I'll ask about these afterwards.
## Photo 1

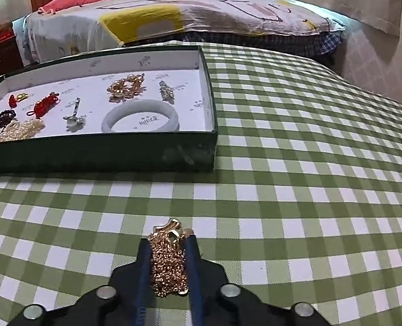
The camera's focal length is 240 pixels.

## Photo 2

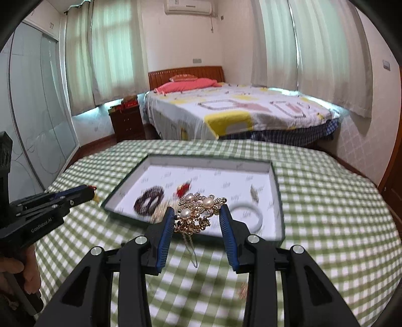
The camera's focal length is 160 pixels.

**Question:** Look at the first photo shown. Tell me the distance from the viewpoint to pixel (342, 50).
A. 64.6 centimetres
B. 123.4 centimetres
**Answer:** B.

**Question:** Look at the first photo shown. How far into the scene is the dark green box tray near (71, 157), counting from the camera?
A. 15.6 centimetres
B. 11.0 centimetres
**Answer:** A.

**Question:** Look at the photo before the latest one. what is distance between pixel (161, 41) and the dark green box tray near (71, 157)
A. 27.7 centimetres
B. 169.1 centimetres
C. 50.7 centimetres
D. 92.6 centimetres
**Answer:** C.

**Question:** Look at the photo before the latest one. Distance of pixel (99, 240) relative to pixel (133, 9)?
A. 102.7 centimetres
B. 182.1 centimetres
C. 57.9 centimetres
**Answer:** C.

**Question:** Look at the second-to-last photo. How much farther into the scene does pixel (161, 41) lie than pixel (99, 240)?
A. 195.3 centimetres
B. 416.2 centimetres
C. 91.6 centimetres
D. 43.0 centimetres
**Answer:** D.

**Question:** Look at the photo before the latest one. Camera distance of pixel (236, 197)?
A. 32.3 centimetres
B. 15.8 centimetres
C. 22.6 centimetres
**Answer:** B.

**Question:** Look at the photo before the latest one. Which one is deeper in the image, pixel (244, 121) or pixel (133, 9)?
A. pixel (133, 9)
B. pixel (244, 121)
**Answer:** A.

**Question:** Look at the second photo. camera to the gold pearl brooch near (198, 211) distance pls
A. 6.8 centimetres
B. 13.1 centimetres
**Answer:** B.

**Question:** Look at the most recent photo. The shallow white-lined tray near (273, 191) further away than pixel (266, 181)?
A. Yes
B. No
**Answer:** B.

